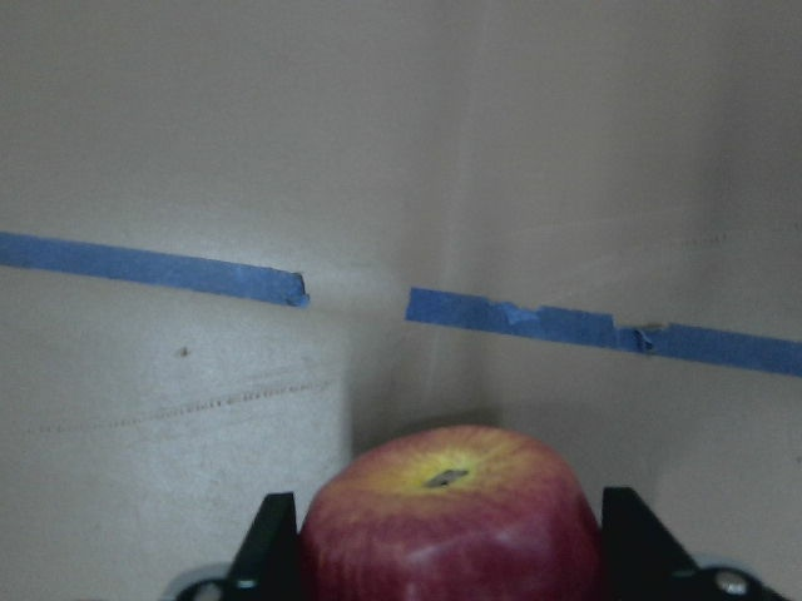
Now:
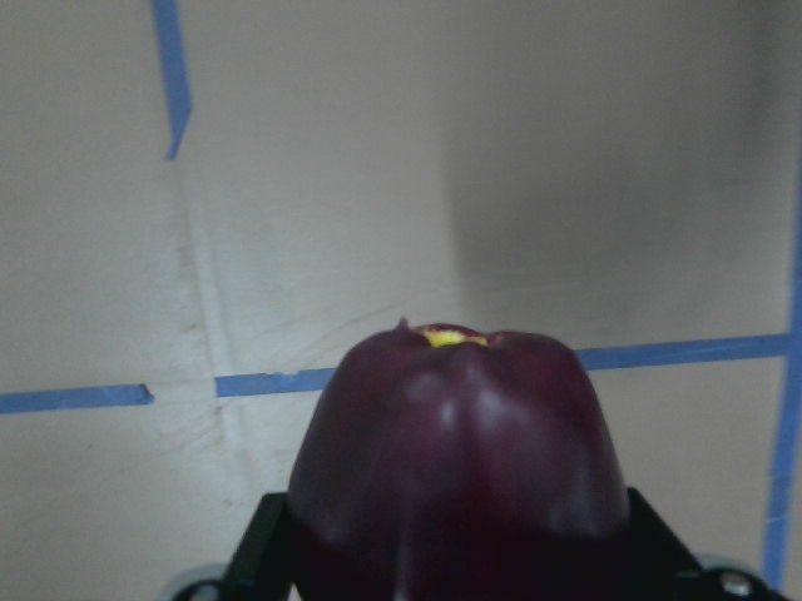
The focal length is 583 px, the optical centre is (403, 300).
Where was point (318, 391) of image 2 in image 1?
[554, 345]
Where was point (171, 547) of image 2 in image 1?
hidden
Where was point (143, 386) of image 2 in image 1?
[298, 275]
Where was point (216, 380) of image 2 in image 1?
[407, 293]
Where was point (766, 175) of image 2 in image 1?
out of view
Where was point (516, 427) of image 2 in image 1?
out of view
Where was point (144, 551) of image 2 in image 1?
[202, 544]
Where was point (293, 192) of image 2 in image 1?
[611, 40]
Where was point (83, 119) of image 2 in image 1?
out of view
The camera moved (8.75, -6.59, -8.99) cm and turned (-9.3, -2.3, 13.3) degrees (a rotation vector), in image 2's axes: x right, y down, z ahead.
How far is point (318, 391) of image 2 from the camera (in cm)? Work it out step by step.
Match in image 1: (554, 345)
Lens distortion: small
Without the rotation = (554, 345) rotated by (9.3, 2.3, -13.3) degrees = (575, 212)
Disparity in x = 575 - 318 = 257 px
Pixels from centre = 575 - 403 = 172 px
Depth = (focal length × move right - pixels from centre × move ahead) / disparity = (583 × 8.75 - 172 × (-8.99)) / 257 = (5101.25 - (-1546.28)) / 257 = 6647.53 / 257 = 25.9 cm
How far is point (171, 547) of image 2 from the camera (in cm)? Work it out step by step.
Match in image 1: hidden, so can't triangulate
Depth ≈ 28.4 cm
